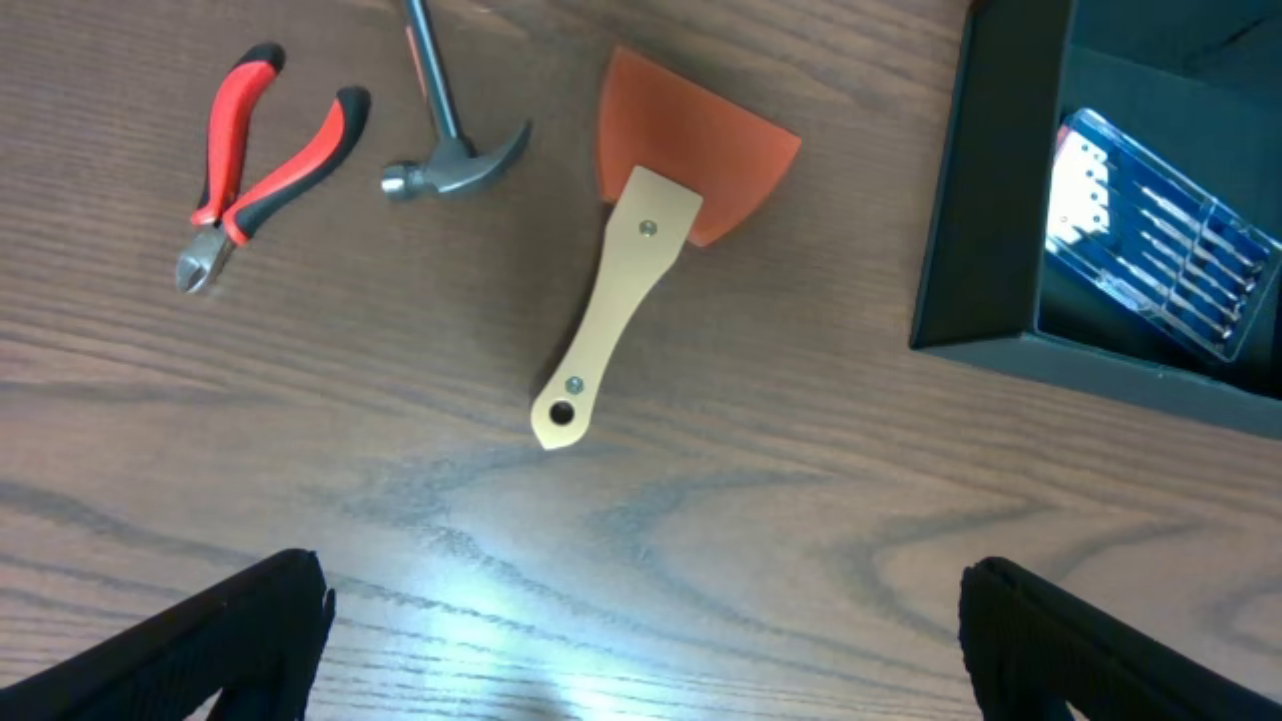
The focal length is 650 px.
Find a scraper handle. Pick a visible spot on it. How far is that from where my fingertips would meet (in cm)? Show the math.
Where the fingertips would meet: pixel (639, 591), depth ≈ 9.5 cm
Scraper handle: pixel (652, 221), depth ≈ 28.4 cm
Forward = object depth − fingertip depth = 28.4 − 9.5 = 18.9 cm
Right of the fingertips ≈ 0.3 cm
Down from the fingertips ≈ -9.5 cm
Distance = √(forward² + right² + down²) = √(18.9² + 0.3² + (-9.5)²) = 21.2 cm
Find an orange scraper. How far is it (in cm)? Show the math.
Location: (692, 157)
Opposite edges: (536, 433), (710, 93)
Size in pixels = √((710 − 536)² + (433 − 93)²) = 382 px
Actual size ≈ 17.5 cm
Distance from the camera = focal length × actual size / size in pixels = 650 × 17.5 / 382 = 29.8 cm
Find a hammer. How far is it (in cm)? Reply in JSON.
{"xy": [455, 171], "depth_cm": 27.8}
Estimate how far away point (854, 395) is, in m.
0.306
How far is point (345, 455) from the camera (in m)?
0.275
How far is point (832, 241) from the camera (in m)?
0.311
